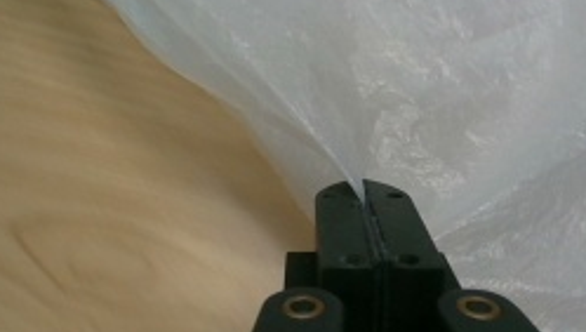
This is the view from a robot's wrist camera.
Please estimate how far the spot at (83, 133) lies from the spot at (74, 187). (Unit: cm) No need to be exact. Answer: 2 centimeters
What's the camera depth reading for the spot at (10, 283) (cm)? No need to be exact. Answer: 14 centimeters
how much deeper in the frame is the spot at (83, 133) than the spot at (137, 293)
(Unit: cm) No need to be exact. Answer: 3 centimeters
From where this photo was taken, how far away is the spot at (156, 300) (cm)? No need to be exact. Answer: 13 centimeters
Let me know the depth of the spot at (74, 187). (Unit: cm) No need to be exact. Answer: 15 centimeters
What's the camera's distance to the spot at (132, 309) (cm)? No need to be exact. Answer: 13 centimeters
